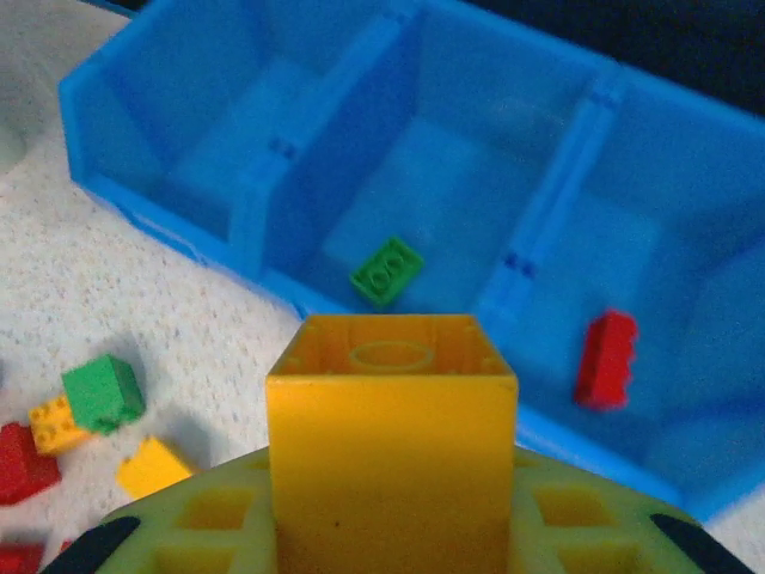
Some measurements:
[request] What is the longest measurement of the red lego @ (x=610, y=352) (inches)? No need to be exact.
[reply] Approx. 3 inches
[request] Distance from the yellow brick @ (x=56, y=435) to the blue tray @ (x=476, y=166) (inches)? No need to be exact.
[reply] Approx. 15 inches
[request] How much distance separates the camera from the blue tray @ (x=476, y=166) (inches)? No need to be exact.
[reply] Approx. 16 inches
